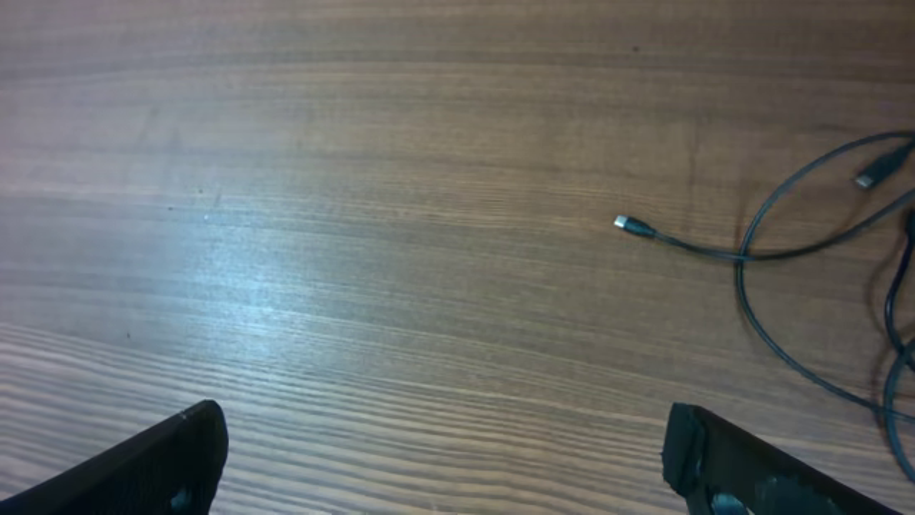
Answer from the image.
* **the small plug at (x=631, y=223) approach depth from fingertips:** 0.24 meters
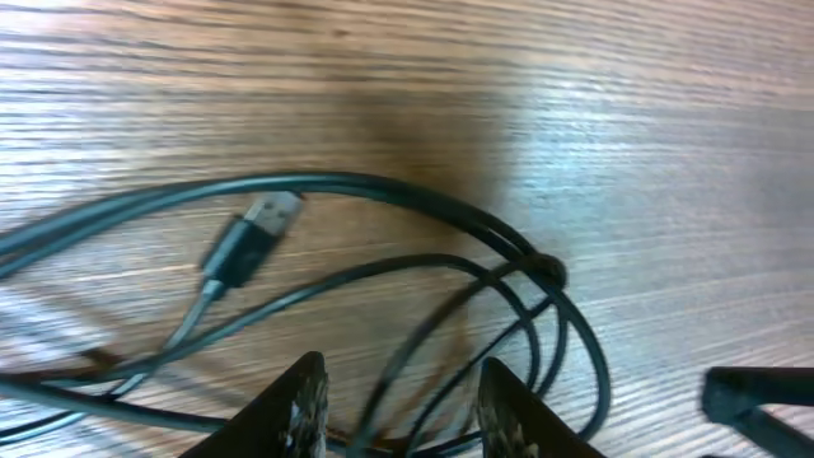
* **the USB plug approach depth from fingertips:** 0.03 meters
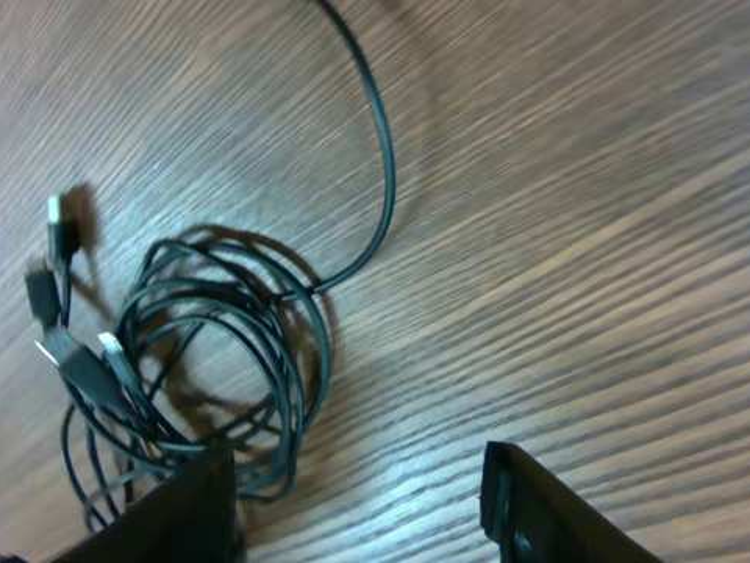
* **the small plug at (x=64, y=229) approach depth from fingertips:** 0.14 meters
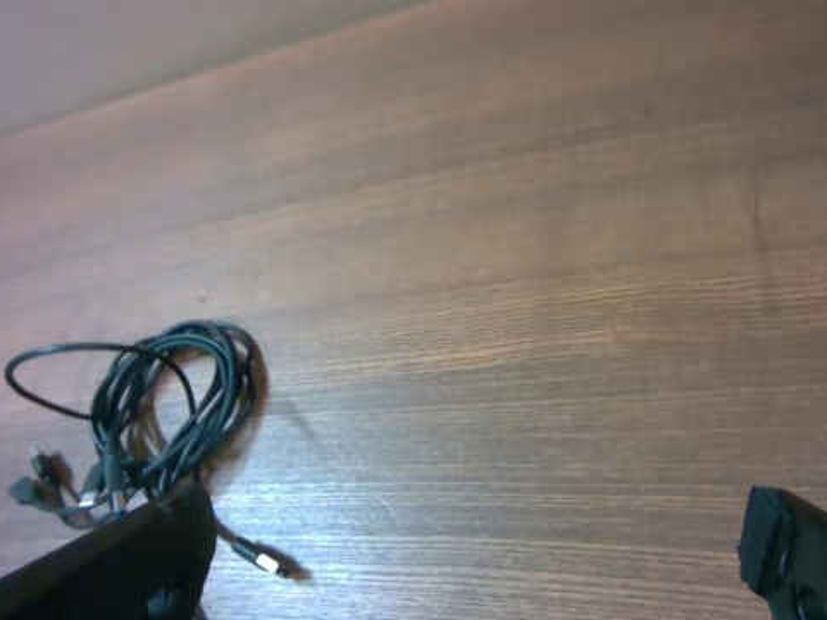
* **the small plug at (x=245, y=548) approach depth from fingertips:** 0.13 meters
